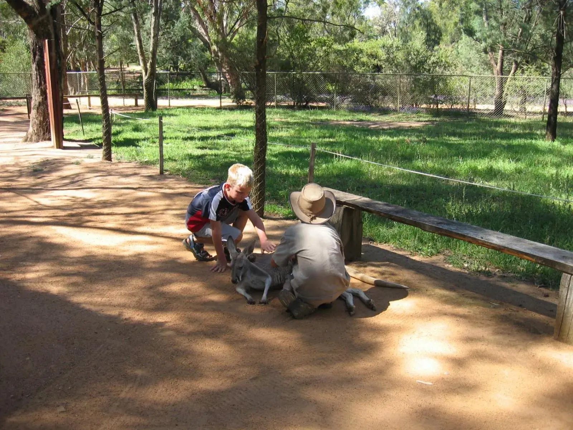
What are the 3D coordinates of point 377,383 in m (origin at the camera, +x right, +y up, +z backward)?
(0.58, -1.07, -3.57)

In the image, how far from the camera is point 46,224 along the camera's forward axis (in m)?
6.97

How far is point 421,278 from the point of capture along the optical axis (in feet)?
17.6

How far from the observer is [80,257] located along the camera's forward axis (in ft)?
19.1

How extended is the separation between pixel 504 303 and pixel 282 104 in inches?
923

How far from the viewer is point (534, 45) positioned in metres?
18.0

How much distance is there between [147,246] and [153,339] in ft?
7.40

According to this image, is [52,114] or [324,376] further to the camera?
[52,114]

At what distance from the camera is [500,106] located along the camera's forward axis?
2405 cm

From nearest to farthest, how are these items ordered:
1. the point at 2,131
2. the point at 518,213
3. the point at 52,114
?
the point at 518,213 → the point at 52,114 → the point at 2,131

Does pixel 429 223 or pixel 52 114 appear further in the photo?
pixel 52 114

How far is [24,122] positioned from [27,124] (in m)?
0.77

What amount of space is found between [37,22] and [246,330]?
467 inches

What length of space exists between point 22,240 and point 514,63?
28.3 meters

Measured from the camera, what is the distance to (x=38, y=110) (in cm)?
1396

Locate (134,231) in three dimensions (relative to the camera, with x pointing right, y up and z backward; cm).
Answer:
(-184, -20, -679)

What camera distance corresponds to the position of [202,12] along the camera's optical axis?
34312 millimetres

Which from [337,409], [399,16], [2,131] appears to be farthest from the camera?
[399,16]

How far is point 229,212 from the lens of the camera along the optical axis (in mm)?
5500

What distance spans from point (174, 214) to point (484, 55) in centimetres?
3650

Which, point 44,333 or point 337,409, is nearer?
point 337,409

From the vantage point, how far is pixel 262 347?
4027mm

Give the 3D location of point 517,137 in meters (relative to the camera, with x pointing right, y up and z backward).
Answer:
(6.44, 2.17, -15.69)
